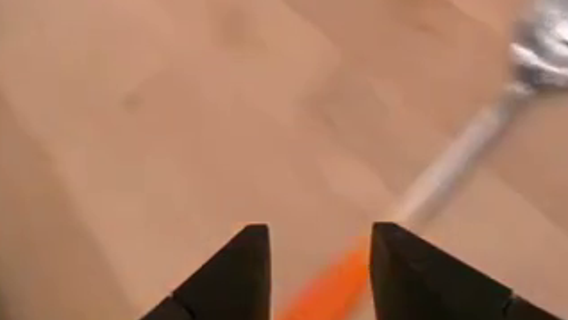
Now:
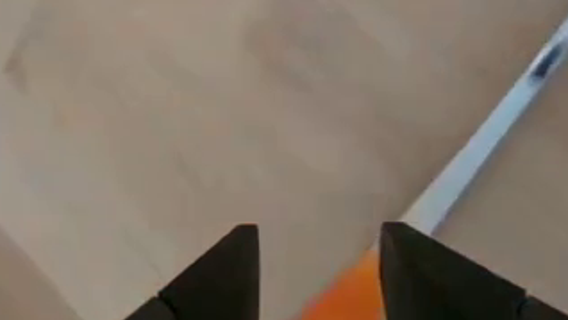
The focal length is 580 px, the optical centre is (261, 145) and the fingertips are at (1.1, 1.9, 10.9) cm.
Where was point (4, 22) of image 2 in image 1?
[132, 73]
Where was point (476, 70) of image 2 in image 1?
[448, 131]
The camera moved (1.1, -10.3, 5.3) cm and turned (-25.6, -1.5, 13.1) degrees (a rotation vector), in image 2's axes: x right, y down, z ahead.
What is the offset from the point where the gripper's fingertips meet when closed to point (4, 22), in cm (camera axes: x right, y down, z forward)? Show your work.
Match in image 1: (132, 73)
Lens distortion: small
Corrected for the turn = (132, 73) rotated by (25.6, 1.5, -13.1) degrees = (80, -185)
Shift in y = -185 − 22 = -207 px
Pixels from centre = -185 − 145 = -330 px
Depth = (focal length × move down − pixels from centre × move ahead) / shift = (580 × (-10.3) − (-330) × 5.3) / (-207) = (-5974 − (-1749)) / (-207) = -4225 / (-207) = 20.4 cm
Right of the camera = (x − centre x) × depth / focal length = (4 − 261) × 20.4 / 580 = -9.0 cm
Down from the camera = (y − centre y) × depth / focal length = (22 − 145) × 20.4 / 580 = -4.3 cm
From the fingertips = (right, down, depth) − fingertips = (-9.0, -4.3, 20.4) − (1.1, 1.9, 10.9) = (-10.1, -6.2, 9.5) cm
Between the fingers? no
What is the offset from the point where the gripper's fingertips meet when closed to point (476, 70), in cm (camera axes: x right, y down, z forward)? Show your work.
Match in image 1: (448, 131)
Lens distortion: small
Corrected for the turn = (448, 131) rotated by (25.6, 1.5, -13.1) degrees = (451, -203)
Shift in y = -203 − 70 = -273 px
Pixels from centre = -203 − 145 = -348 px
Depth = (focal length × move down − pixels from centre × move ahead) / shift = (580 × (-10.3) − (-348) × 5.3) / (-273) = (-5974 − (-1844.4)) / (-273) = -4129.6 / (-273) = 15.1 cm
Right of the camera = (x − centre x) × depth / focal length = (476 − 261) × 15.1 / 580 = 5.6 cm
Down from the camera = (y − centre y) × depth / focal length = (70 − 145) × 15.1 / 580 = -2.0 cm
From the fingertips = (right, down, depth) − fingertips = (5.6, -2.0, 15.1) − (1.1, 1.9, 10.9) = (4.5, -3.9, 4.2) cm
Between the fingers? no
